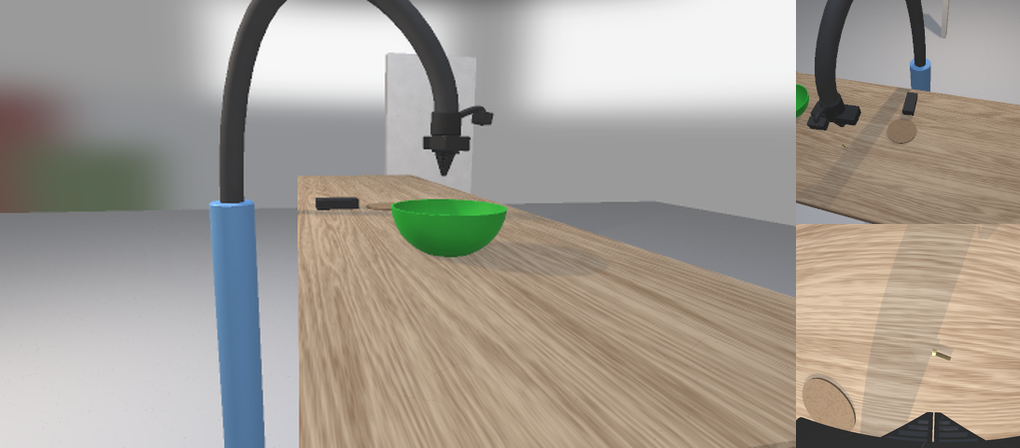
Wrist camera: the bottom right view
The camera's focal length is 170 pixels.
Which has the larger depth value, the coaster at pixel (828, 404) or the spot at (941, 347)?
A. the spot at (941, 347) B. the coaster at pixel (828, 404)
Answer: B
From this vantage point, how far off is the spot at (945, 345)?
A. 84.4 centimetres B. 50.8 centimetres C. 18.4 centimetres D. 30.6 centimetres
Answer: C
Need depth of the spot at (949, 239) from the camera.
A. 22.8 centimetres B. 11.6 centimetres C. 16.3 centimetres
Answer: C
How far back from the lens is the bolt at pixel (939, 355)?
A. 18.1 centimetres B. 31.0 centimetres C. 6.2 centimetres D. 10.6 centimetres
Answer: A
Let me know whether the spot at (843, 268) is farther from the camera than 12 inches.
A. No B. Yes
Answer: A
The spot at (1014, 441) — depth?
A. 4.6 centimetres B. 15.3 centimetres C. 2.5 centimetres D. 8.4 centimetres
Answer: A
